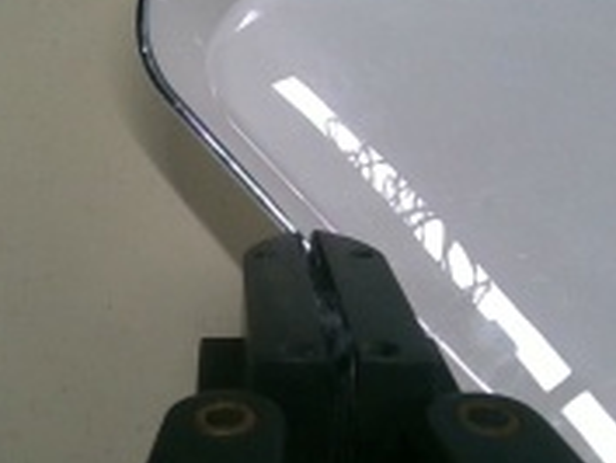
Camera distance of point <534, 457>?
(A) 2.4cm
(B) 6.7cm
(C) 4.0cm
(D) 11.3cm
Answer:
(B) 6.7cm
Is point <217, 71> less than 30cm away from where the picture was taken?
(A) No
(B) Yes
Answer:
(B) Yes
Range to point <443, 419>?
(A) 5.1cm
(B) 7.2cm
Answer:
(B) 7.2cm
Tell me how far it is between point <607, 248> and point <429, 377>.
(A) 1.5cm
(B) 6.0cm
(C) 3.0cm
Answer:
(B) 6.0cm
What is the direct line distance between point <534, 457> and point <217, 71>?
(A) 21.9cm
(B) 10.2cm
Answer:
(B) 10.2cm
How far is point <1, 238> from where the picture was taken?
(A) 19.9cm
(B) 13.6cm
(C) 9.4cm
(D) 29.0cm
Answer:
(B) 13.6cm
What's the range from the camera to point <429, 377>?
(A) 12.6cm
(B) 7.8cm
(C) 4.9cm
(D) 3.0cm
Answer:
(B) 7.8cm
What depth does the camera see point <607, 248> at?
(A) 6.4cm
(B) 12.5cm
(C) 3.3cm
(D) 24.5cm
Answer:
(B) 12.5cm
